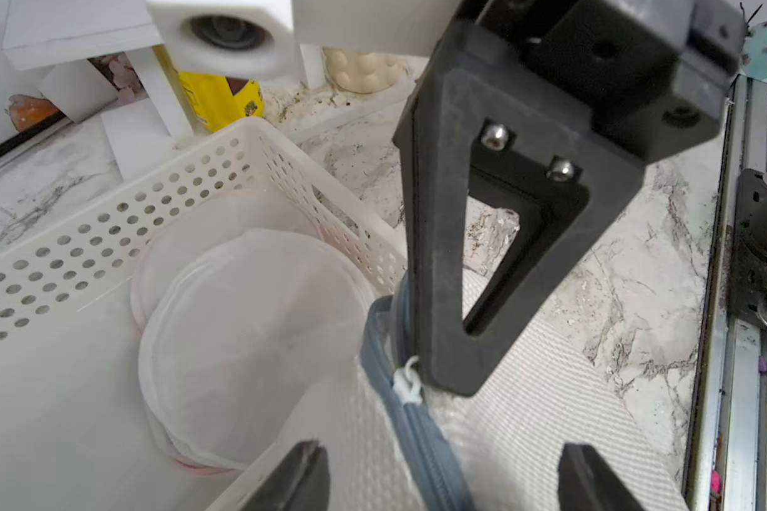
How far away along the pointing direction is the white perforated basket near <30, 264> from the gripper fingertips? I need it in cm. 20.5
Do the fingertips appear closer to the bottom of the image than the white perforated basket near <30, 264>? yes
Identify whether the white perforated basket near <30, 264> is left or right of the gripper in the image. left
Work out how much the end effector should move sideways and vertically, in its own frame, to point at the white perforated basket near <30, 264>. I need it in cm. left: 30.7, down: 7.8
